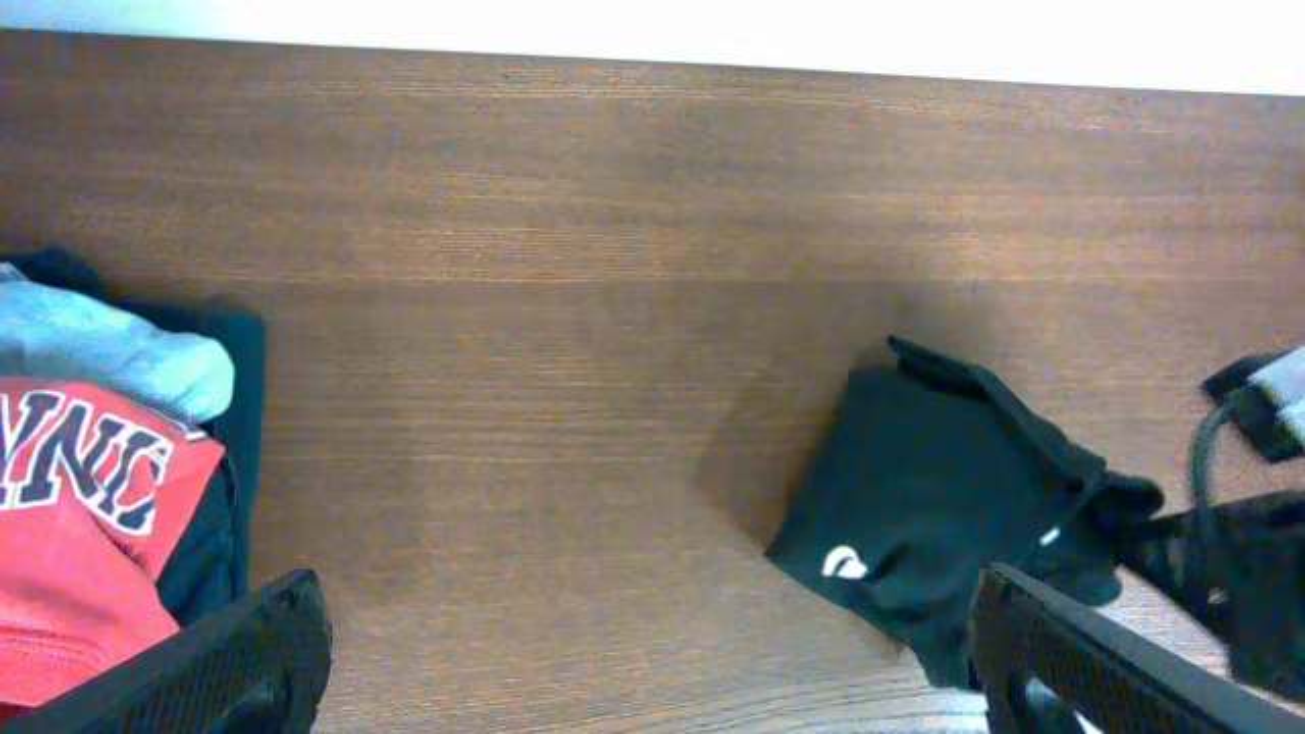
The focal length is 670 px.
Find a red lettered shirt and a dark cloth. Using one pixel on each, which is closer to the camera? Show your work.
Red lettered shirt: pixel (107, 467), depth ≈ 24.4 cm
Dark cloth: pixel (949, 480), depth ≈ 34.6 cm
Compare the depths: 24.4 < 34.6
Closer to the camera: red lettered shirt
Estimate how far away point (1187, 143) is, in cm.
47.7
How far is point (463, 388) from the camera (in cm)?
36.7
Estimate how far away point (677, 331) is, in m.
0.392
